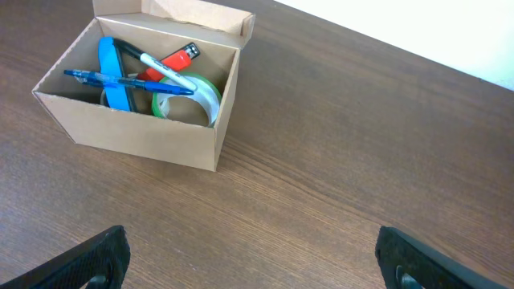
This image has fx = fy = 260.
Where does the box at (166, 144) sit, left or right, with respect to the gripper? left
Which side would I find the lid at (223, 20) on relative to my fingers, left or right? left
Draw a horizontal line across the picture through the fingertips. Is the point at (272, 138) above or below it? above
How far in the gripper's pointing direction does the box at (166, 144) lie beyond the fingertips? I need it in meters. 0.210
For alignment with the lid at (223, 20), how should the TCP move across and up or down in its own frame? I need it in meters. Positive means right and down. [-0.056, -0.079]
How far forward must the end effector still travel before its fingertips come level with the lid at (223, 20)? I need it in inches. 16.6
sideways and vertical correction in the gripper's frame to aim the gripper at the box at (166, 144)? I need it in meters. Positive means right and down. [-0.107, 0.060]
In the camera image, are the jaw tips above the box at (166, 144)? no
